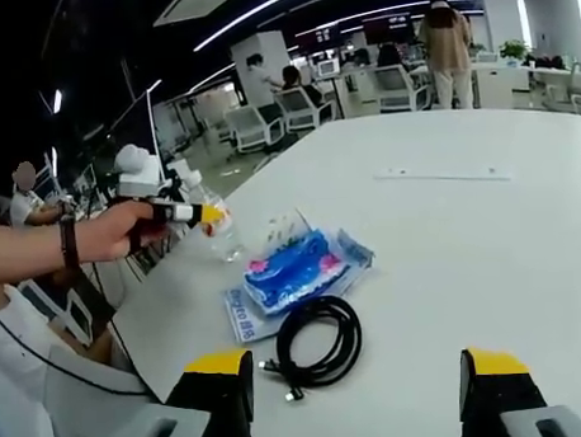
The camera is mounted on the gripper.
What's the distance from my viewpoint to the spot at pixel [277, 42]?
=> roughly 5.06 m
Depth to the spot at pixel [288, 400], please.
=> roughly 0.23 m
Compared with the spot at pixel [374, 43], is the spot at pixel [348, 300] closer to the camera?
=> yes
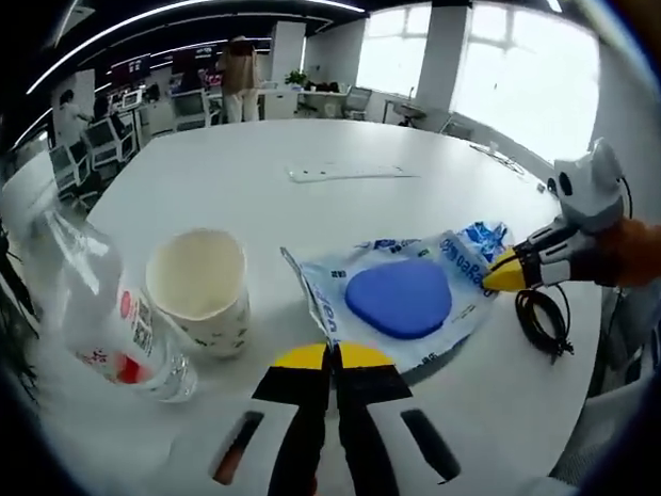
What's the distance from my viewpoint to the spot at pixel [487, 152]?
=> roughly 1.14 m
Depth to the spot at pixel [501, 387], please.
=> roughly 0.14 m
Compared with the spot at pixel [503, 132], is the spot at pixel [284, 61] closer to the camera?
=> no
